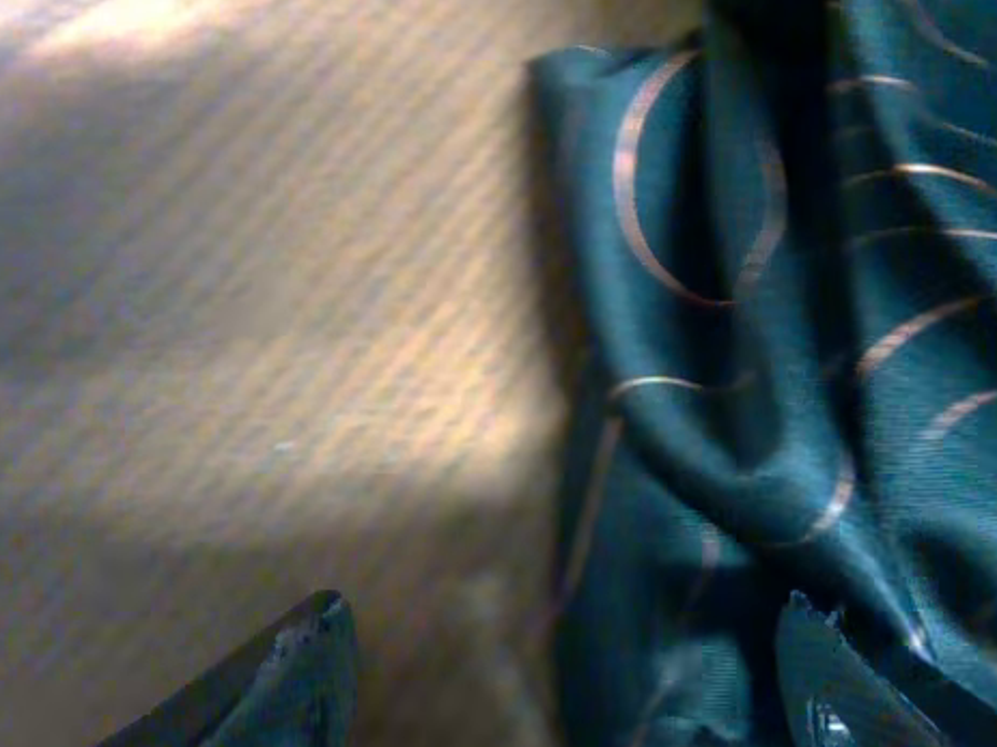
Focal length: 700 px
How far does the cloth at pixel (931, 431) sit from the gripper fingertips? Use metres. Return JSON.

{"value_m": 0.05}

